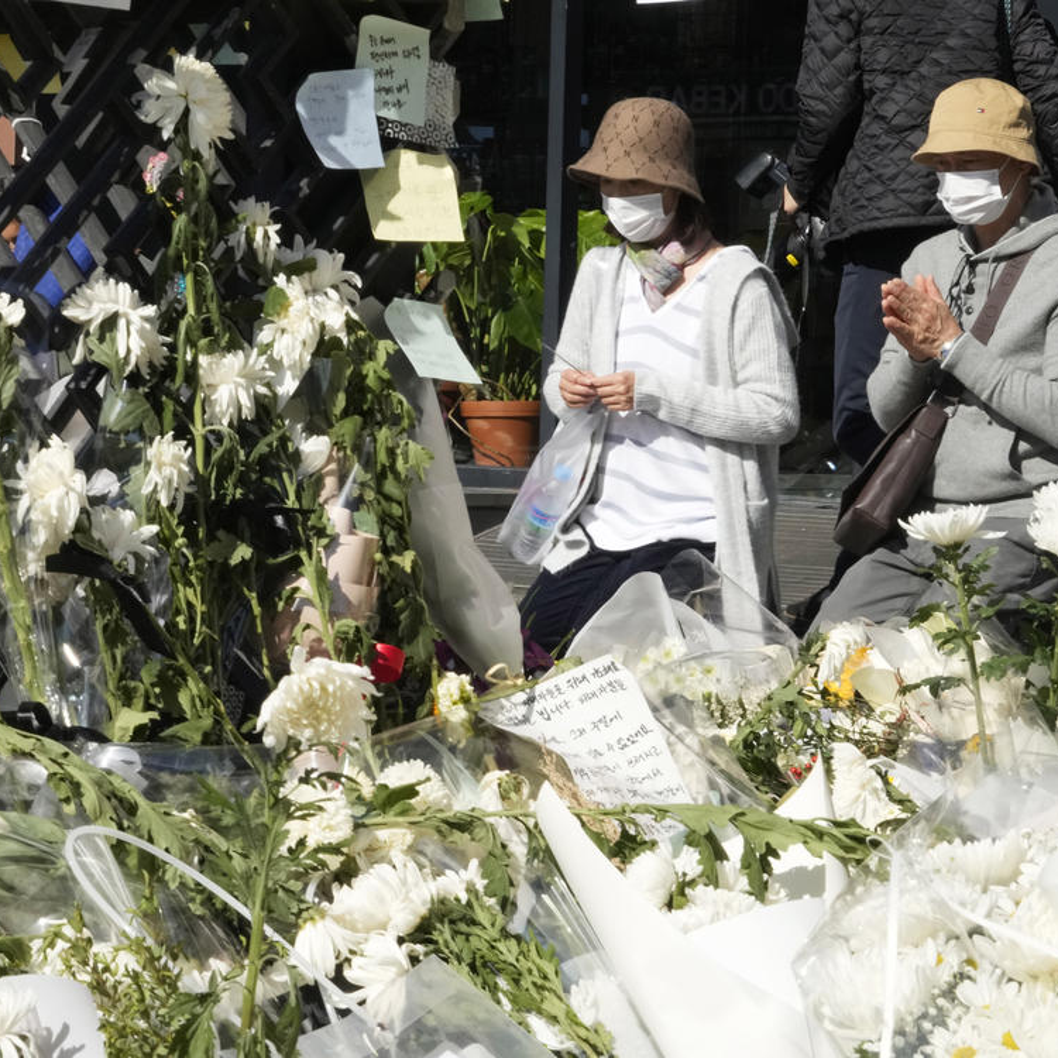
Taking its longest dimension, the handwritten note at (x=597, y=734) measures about 0.8 ft.
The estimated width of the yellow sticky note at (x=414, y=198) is 0.5 ft.
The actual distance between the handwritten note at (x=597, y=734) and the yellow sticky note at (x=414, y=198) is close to 3.3 ft.
